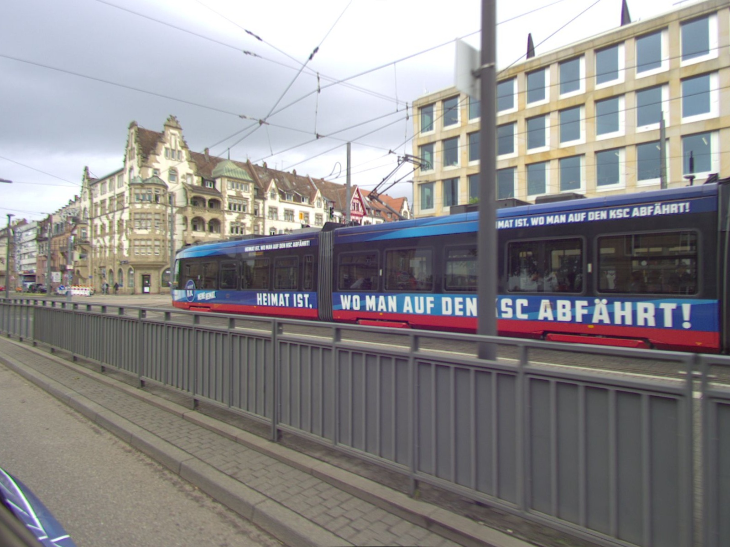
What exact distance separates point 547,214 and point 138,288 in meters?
66.4

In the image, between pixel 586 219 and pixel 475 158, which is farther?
pixel 586 219

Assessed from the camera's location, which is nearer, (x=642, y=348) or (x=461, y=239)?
(x=642, y=348)

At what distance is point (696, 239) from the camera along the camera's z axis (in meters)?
9.95

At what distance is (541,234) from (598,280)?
1633 mm

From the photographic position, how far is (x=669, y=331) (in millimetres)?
8301

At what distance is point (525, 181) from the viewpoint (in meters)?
36.8

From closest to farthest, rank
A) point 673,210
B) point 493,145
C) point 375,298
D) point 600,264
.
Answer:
point 493,145 < point 673,210 < point 600,264 < point 375,298

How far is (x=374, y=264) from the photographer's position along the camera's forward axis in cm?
1678

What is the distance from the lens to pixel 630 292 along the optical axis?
28.7 feet

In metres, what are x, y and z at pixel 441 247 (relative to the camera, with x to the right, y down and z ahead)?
(2.02, -0.67, 11.92)

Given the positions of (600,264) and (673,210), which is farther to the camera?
(600,264)

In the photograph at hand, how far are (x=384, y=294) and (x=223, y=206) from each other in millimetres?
63154

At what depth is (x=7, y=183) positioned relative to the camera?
14917 mm

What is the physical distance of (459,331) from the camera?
1159 cm

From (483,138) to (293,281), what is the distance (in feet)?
60.8

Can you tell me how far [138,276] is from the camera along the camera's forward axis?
6568cm

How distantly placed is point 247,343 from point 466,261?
5.61 metres

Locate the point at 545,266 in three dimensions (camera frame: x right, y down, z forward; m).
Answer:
(4.91, -0.19, 12.17)

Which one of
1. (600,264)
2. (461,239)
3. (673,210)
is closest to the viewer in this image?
(673,210)

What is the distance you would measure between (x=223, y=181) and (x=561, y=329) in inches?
2705

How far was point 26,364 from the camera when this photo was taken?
814cm

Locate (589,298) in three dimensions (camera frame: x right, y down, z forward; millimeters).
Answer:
(4679, 507, 9279)
